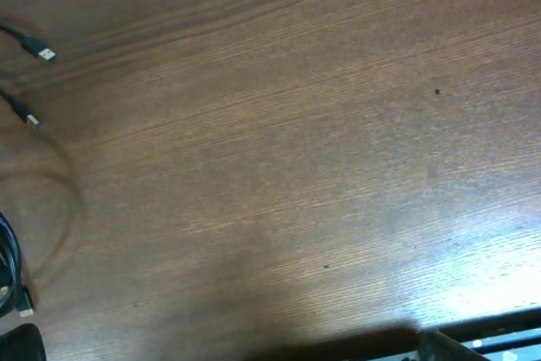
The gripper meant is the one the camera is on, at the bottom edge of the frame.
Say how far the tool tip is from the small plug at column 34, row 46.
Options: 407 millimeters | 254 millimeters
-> 407 millimeters
